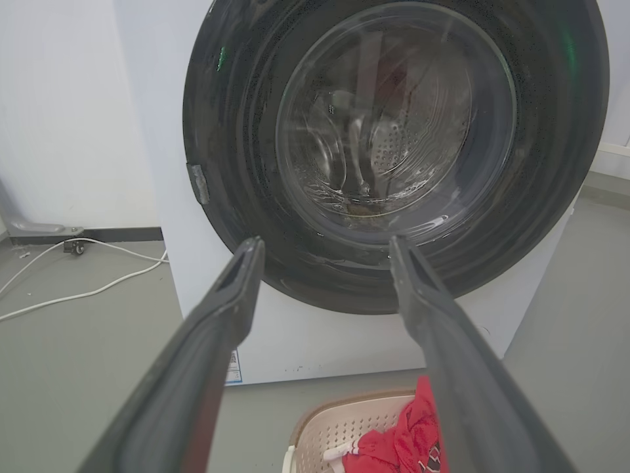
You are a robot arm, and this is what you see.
estimated depth of the point at (x=125, y=152): 98.5 cm.
basket pixel: (x=342, y=427)
depth of the point at (x=342, y=129): 43.6 cm.
